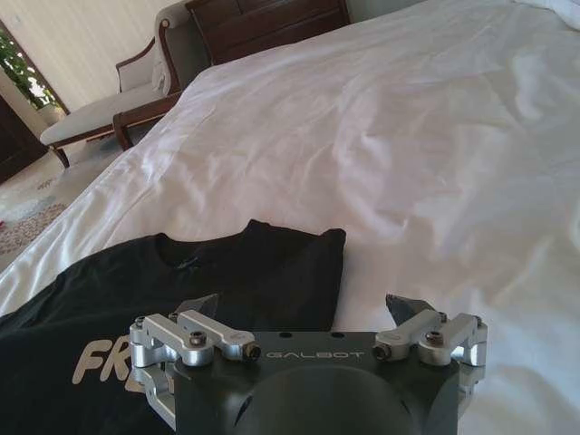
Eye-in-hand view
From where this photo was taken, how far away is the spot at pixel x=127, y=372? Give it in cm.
It's about 37.3 cm away.
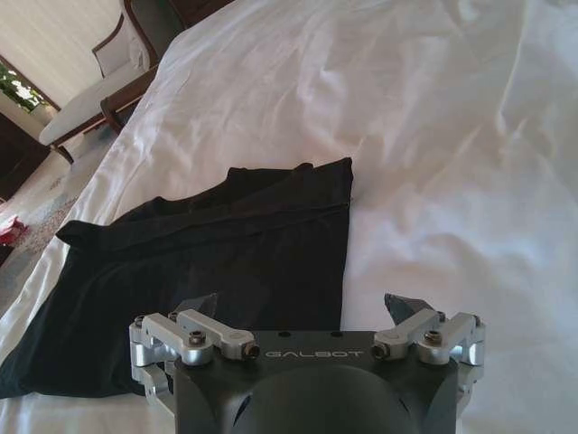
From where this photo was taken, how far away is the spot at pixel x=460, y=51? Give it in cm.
It's about 45.2 cm away.
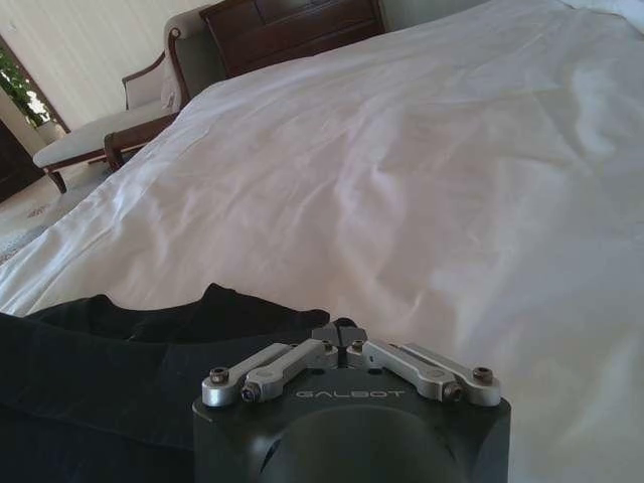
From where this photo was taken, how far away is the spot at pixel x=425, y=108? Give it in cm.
It's about 56.6 cm away.
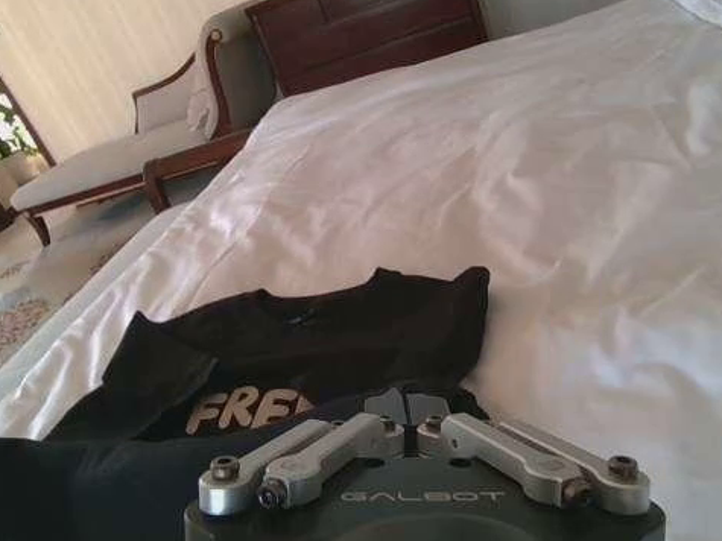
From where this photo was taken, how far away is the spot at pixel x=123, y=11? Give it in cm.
It's about 372.9 cm away.
